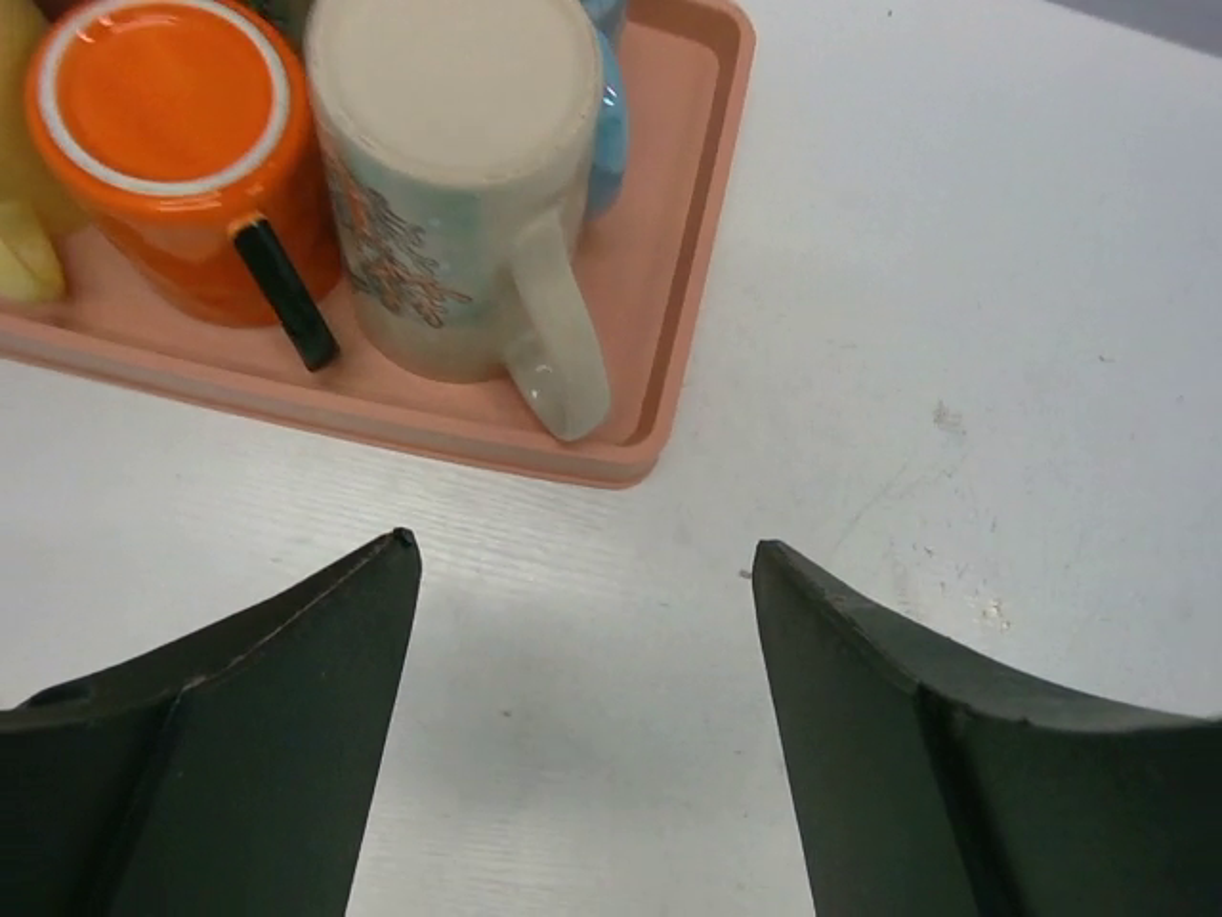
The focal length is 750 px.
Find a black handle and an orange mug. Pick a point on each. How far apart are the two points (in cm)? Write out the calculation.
Black handle: at (256, 243), depth ≈ 23.4 cm
Orange mug: at (167, 106), depth ≈ 22.8 cm
Difference across the image ≈ 4.8 cm
Depth difference = 23.4 - 22.8 = 0.6 cm
Total distance = sqrt(difference across the image^2 + depth difference^2) = sqrt(4.8^2 + 0.6^2) = 4.8 cm
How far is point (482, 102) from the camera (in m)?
0.190
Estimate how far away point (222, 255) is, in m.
0.242
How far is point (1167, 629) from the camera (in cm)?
37.4
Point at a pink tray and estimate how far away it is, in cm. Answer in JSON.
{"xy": [684, 56], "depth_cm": 36.0}
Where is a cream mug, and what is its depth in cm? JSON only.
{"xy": [455, 106], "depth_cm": 18.8}
